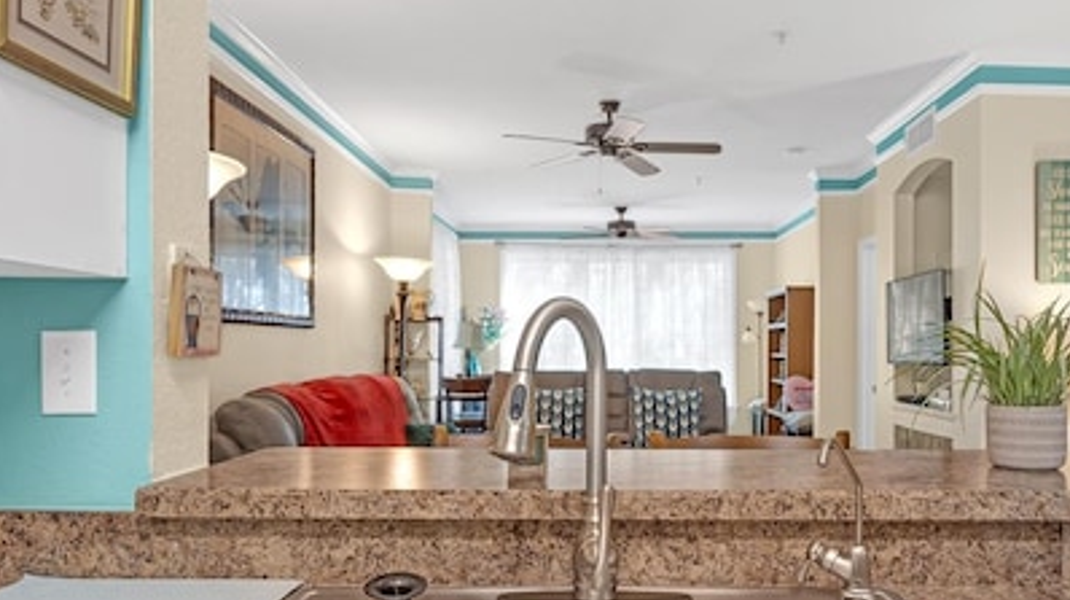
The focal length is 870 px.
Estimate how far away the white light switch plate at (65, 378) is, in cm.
119.7
